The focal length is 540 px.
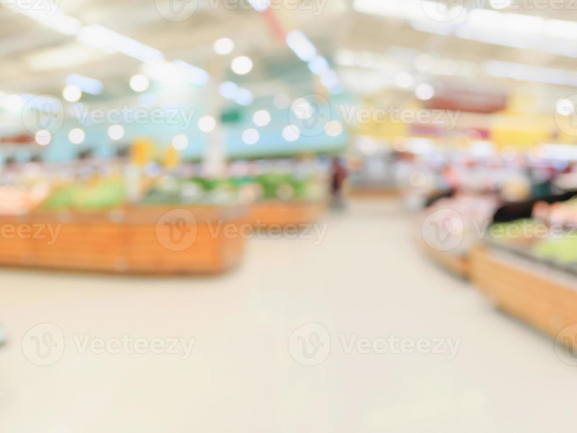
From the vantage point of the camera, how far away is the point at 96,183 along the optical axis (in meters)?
8.79

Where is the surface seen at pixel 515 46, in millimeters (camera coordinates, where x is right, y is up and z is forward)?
(5071, 3795, 11510)

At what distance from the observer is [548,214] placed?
5180mm

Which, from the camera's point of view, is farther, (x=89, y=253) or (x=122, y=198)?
(x=122, y=198)

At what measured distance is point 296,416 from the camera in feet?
8.44

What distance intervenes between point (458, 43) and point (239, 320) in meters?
9.88

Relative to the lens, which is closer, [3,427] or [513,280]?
[3,427]

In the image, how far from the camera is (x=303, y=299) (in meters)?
4.85

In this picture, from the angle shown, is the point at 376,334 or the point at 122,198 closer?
the point at 376,334

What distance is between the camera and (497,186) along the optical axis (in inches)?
477

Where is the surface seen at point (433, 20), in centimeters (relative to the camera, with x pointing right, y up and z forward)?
(270, 362, 972)

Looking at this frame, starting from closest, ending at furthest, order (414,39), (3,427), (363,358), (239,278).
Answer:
(3,427) → (363,358) → (239,278) → (414,39)

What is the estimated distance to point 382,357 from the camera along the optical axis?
3.31 m

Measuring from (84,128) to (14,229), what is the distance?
1547cm

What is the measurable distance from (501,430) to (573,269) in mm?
1382

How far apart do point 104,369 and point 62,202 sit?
4374mm

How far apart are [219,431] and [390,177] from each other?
16.7 metres

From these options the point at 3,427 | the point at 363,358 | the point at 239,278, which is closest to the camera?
the point at 3,427

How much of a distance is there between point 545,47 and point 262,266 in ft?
28.5

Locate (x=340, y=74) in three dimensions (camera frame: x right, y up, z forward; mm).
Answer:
(1598, 4201, 15955)

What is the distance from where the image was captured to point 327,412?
2595mm

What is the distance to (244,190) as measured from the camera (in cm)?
1059

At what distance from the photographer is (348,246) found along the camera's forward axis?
8104 mm
